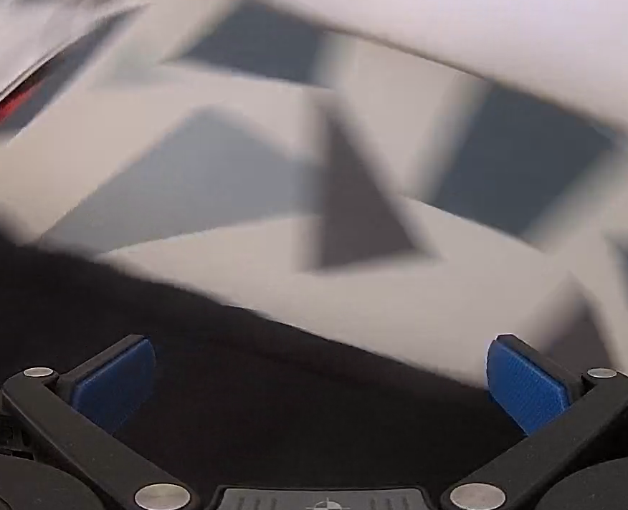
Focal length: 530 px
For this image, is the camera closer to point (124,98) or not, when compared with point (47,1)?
yes

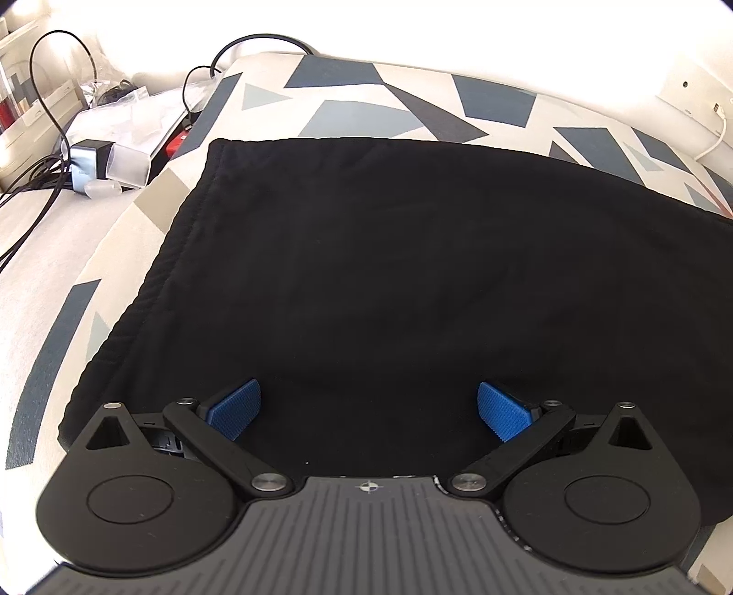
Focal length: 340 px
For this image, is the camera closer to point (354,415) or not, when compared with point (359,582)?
no

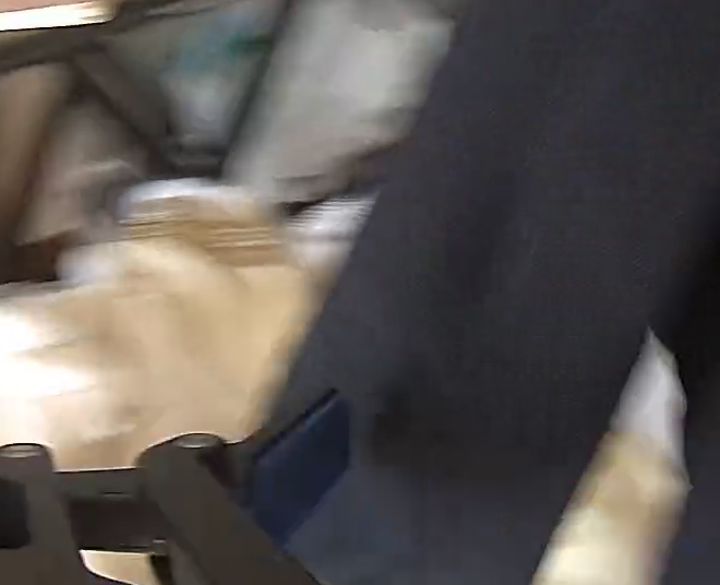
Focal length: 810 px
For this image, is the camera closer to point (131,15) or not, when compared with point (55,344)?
no

